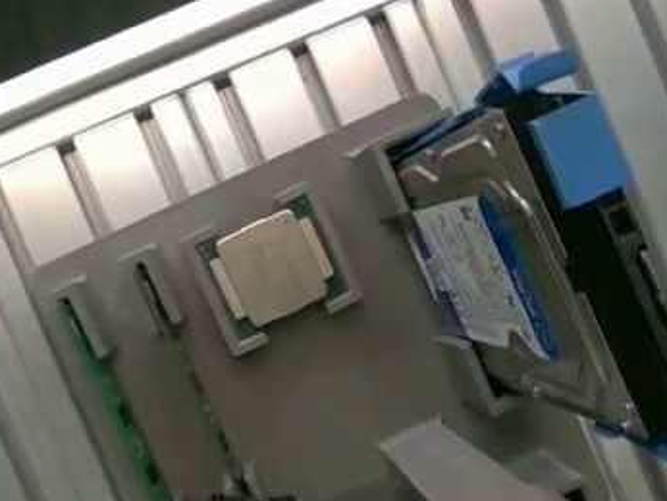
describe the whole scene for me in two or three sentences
a gray board with raised holders sits against a ribbed, silvery metal-looking frame. it holds a square chip with a metal top, a couple of thin circuit boards standing in slots on the left, and a hard drive with a white and blue label on the right. the drive has blue plastic parts near it, and part of a light gray piece shows at the bottom.
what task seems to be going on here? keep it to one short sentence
computer parts seem to be getting placed into or taken out of a gray holder board.
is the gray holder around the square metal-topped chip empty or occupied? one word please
occupied
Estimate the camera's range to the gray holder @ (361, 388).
0.357m.
